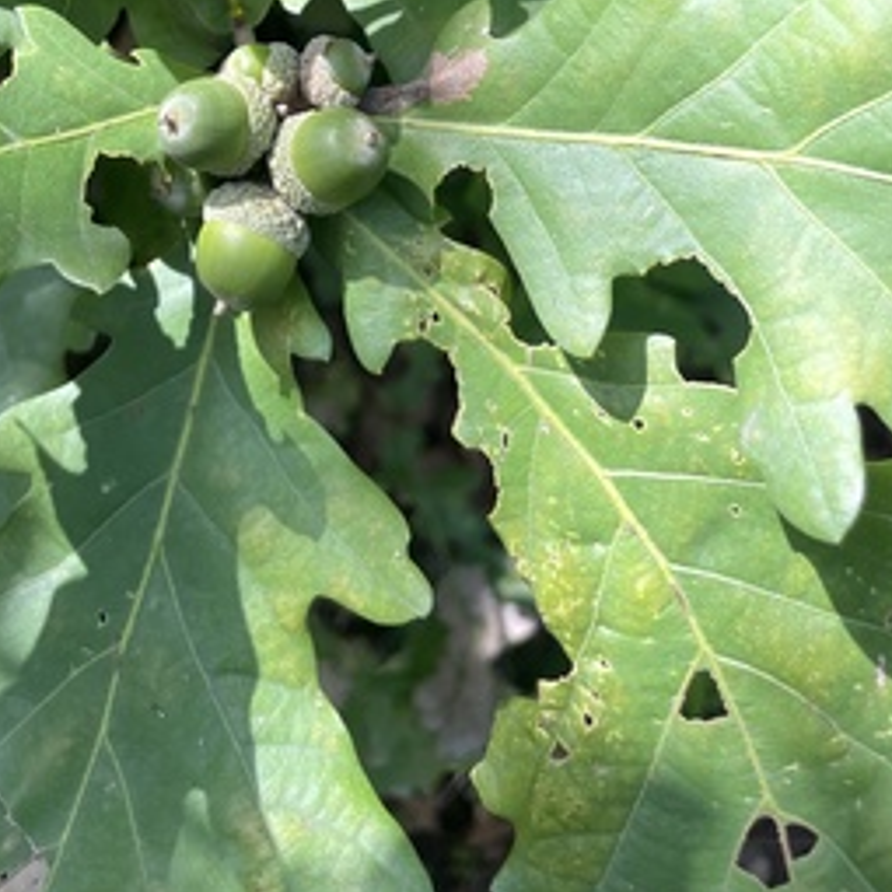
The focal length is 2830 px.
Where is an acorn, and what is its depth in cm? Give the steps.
Position in the image: (246, 246)
Edges: (243, 309), (253, 183)
Span in pixels = sqrt((253 - 243)**2 + (309 - 183)**2) = 126 px
Real span ~ 2.0 cm
Depth = focal length * real span / span in pixels = 2830 * 2.0 / 126 = 44.9 cm
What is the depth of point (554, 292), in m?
0.433
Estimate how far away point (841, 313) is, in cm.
41.1
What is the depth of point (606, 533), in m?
0.437
